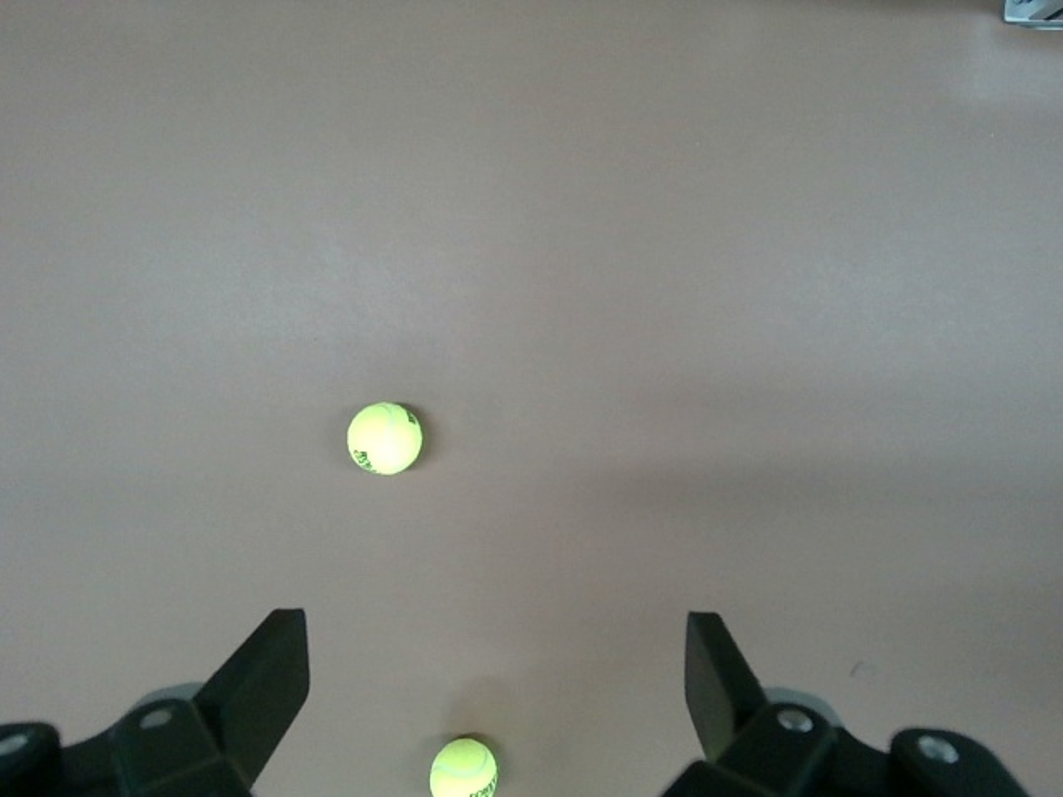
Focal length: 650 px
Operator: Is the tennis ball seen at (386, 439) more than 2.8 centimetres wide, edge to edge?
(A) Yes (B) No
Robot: (A) Yes
